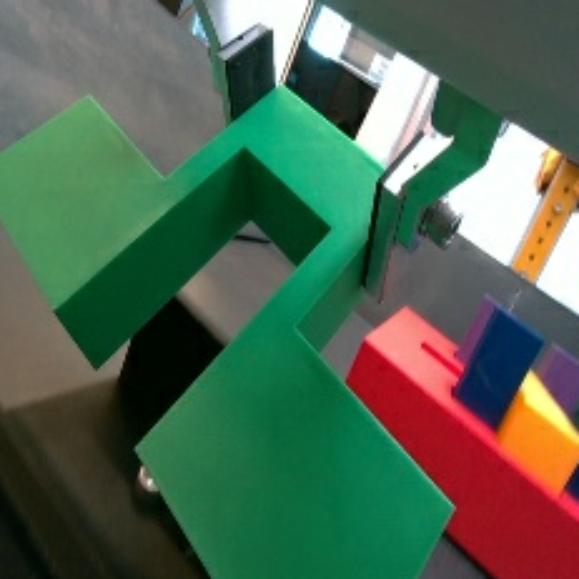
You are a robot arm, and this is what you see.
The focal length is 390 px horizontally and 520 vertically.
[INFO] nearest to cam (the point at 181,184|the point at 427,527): the point at 427,527
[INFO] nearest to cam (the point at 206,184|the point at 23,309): the point at 206,184
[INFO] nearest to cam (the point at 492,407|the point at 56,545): the point at 56,545
